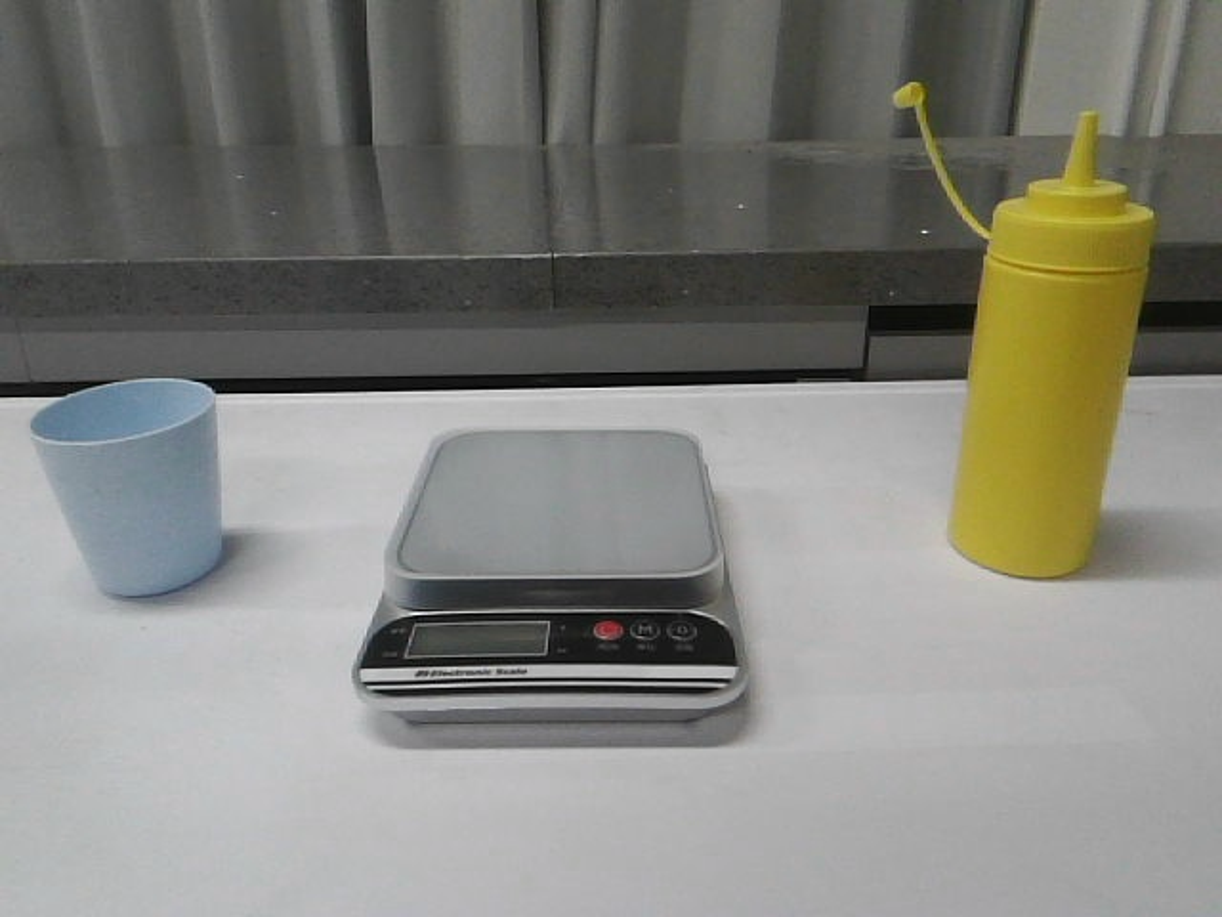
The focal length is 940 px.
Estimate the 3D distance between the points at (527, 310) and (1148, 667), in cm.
42.6
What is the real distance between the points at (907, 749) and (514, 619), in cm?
15.5
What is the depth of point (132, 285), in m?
0.626
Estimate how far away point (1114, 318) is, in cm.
38.4
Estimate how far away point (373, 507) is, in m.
0.507
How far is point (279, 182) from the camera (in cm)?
125.1
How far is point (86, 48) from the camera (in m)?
1.246
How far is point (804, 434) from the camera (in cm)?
58.5
